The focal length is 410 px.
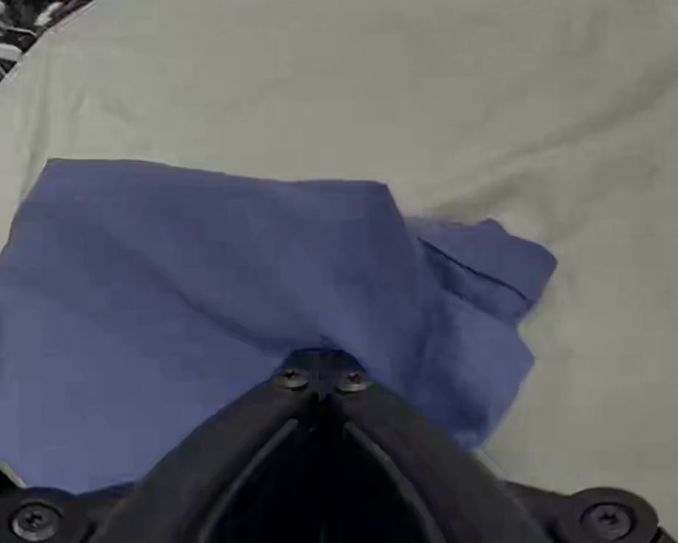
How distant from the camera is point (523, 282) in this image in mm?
120

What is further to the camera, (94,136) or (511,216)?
(94,136)

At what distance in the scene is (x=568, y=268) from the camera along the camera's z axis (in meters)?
0.121

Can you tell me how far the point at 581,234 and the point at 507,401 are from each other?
6.0 centimetres

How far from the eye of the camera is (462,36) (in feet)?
0.620

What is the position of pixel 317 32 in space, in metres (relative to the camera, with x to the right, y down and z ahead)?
(-0.014, -0.159, 0.244)

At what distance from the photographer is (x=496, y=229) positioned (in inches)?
5.26

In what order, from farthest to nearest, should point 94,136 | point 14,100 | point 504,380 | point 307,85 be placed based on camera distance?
point 14,100 → point 94,136 → point 307,85 → point 504,380

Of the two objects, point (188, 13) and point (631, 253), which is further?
point (188, 13)

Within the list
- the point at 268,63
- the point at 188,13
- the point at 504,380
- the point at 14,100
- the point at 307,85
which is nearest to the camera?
the point at 504,380

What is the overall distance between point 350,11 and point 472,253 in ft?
0.682

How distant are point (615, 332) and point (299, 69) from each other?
21.8cm

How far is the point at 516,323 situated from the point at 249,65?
0.787ft

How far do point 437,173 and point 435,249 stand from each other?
0.040m

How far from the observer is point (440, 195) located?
0.499ft

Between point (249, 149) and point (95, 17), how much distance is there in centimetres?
73.8

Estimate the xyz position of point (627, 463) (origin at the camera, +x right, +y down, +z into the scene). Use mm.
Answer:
(79, 59, 92)

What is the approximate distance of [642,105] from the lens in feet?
0.428

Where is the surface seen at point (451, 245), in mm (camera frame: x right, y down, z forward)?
(37, -8, 134)

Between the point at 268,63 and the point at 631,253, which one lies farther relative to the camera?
the point at 268,63

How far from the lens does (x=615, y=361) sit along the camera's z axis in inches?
4.10

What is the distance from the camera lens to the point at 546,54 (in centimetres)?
16.2

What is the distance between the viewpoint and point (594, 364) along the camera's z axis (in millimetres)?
107
